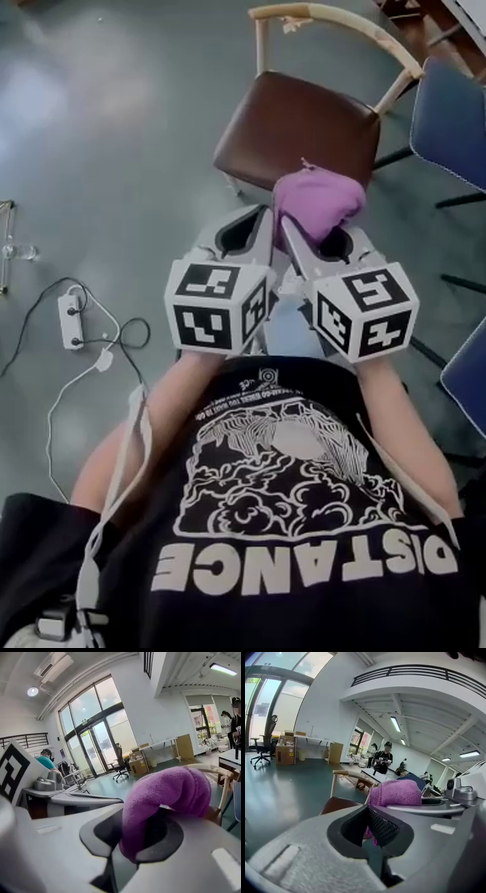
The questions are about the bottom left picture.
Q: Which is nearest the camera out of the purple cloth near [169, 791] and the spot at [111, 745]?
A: purple cloth near [169, 791]
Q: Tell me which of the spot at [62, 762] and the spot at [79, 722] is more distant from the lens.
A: spot at [62, 762]
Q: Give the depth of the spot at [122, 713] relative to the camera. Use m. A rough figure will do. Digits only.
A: 2.7
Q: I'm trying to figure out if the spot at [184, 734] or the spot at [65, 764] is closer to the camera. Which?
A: spot at [184, 734]
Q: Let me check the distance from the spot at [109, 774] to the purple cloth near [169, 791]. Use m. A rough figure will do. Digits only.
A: 3.6
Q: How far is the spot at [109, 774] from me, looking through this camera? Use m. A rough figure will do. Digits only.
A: 3.7
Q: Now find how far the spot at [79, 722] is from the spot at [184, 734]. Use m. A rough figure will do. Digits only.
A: 4.6
